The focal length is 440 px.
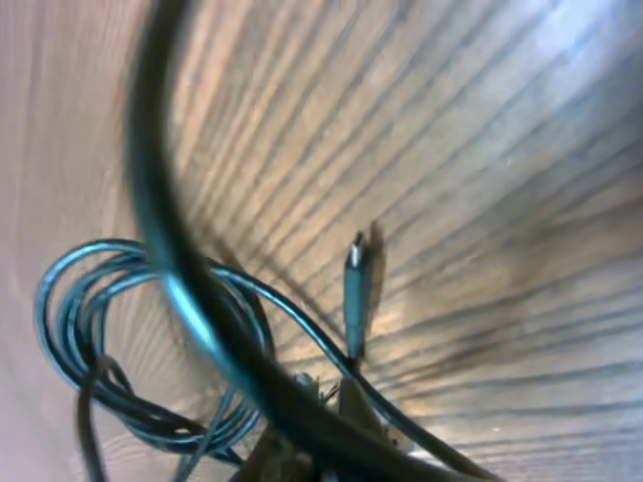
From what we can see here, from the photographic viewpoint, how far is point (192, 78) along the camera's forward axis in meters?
0.159

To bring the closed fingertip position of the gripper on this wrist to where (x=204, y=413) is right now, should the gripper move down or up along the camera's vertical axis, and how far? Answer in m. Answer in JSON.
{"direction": "down", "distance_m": 0.070}

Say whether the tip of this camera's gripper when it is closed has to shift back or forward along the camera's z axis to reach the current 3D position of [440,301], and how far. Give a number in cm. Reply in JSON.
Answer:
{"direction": "forward", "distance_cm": 2.7}

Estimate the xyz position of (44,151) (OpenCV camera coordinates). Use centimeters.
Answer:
(-17.9, -5.8, 28.5)

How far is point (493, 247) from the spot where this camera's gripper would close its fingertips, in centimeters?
5.3

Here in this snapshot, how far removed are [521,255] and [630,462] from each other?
57 mm

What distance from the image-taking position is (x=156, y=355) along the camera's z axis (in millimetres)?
284

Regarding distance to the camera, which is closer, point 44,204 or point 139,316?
point 139,316

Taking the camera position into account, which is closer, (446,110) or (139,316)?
(446,110)

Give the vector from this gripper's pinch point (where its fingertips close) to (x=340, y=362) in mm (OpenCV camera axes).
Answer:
(4, 9, 60)

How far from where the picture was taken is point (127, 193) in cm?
22.5

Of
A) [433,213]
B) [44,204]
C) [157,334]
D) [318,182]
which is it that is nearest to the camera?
[433,213]

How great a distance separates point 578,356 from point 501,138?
0.181 feet

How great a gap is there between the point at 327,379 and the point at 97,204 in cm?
17.8

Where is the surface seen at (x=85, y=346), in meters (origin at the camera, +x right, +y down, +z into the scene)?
(-0.105, 0.047, 0.196)

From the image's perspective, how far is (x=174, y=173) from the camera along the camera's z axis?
190 millimetres

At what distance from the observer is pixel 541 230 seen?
97 millimetres

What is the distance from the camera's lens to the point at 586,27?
7.8cm

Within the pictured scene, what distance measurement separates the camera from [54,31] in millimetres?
217

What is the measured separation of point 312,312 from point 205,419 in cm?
15.2

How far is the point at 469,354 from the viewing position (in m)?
0.122

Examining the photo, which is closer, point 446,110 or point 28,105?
point 446,110

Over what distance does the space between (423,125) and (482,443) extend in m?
0.097

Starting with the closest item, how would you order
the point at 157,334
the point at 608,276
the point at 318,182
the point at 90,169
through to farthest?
the point at 608,276
the point at 318,182
the point at 90,169
the point at 157,334

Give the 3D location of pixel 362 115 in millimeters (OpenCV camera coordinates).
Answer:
(11, -34, 117)

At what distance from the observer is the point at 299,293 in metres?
0.162

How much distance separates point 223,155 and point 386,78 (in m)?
0.077
